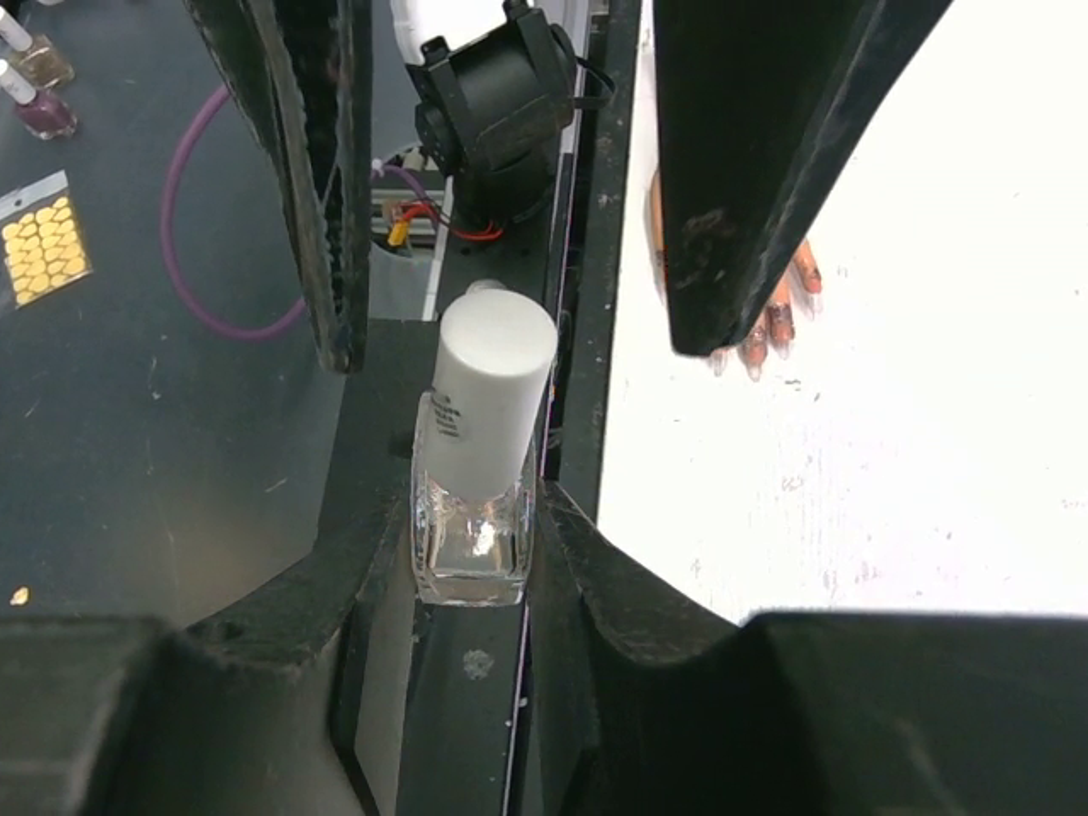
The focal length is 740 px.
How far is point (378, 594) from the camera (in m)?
0.089
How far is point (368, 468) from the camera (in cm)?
46.2
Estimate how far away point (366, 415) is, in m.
0.474
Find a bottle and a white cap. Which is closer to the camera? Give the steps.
Bottle: at (43, 111), depth: about 58.0 cm
White cap: at (498, 330), depth: about 9.6 cm
Compare the depths: 9.6 < 58.0
Closer to the camera: white cap
